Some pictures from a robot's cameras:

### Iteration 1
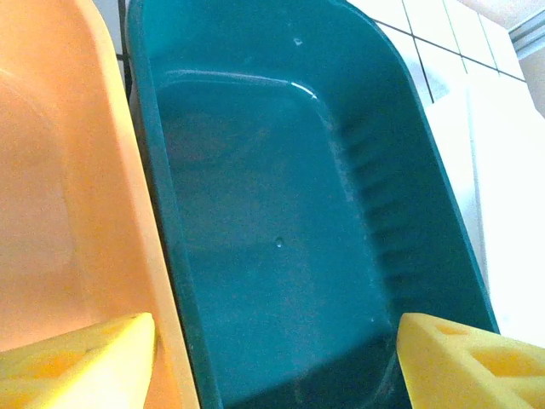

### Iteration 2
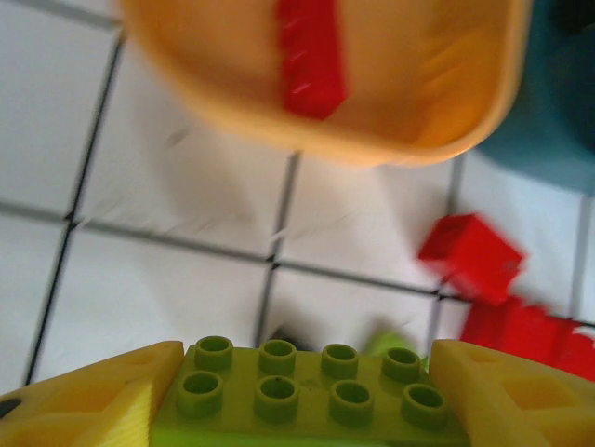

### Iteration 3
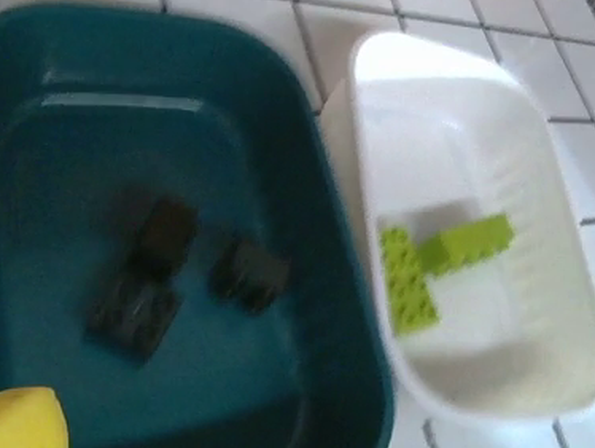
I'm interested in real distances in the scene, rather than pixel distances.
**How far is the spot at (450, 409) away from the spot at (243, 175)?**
Around 0.174 m

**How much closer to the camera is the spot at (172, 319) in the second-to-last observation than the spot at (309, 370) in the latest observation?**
0.153 m

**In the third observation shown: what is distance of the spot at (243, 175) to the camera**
Around 0.375 m

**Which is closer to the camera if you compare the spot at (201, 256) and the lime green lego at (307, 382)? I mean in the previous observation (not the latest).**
The lime green lego at (307, 382)

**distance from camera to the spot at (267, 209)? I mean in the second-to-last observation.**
Around 0.194 m

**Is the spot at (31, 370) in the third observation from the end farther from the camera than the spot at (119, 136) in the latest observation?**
Nope

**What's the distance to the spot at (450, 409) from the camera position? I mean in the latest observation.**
Around 0.295 m

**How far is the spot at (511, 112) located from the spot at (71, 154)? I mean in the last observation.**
Around 0.295 m

